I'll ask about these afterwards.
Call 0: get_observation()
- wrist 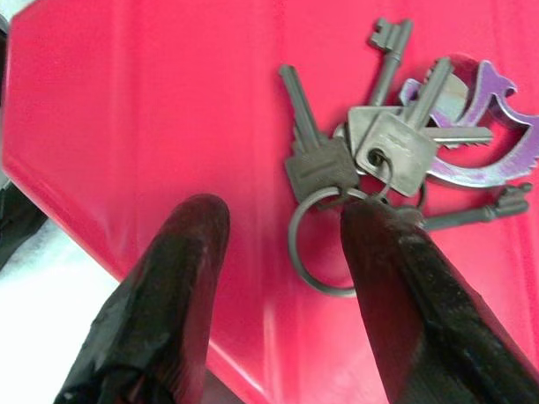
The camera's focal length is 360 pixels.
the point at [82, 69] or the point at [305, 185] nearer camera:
The point at [305, 185].
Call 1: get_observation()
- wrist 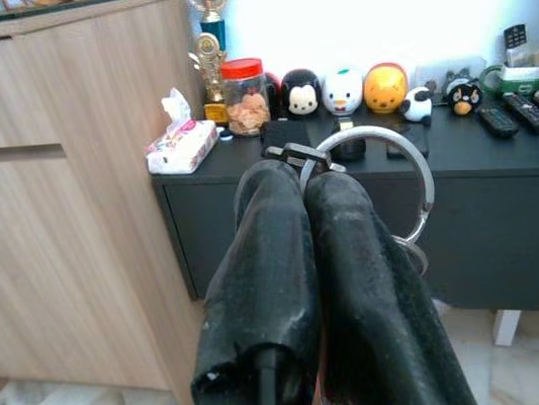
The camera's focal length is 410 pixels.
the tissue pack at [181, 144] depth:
0.817 metres.
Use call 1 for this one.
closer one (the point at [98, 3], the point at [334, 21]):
The point at [98, 3].
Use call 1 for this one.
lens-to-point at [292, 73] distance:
1.021 metres.
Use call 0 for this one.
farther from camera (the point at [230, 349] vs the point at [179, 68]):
The point at [179, 68].
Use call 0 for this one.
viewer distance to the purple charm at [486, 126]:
0.125 metres.
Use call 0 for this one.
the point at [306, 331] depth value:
0.113 metres.
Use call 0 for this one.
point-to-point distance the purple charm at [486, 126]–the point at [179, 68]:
0.113 metres.
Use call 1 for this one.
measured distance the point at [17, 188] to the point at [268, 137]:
0.465 metres.
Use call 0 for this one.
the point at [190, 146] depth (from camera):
0.127 metres.
